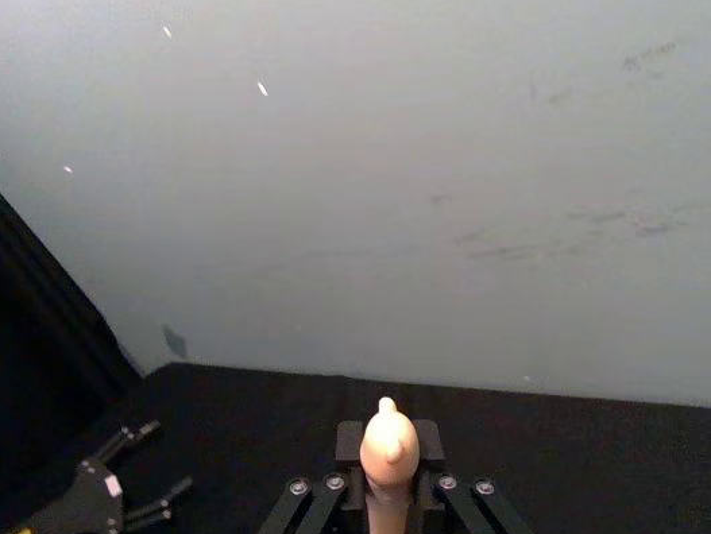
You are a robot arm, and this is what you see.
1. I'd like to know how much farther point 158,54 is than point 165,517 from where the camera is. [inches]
4.2 inches
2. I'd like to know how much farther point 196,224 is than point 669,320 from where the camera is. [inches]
10.5 inches
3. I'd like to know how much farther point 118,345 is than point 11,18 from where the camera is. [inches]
16.8 inches
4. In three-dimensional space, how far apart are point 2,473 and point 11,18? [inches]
29.5 inches
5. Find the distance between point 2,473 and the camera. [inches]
36.3 inches
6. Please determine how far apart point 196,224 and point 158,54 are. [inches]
8.3 inches
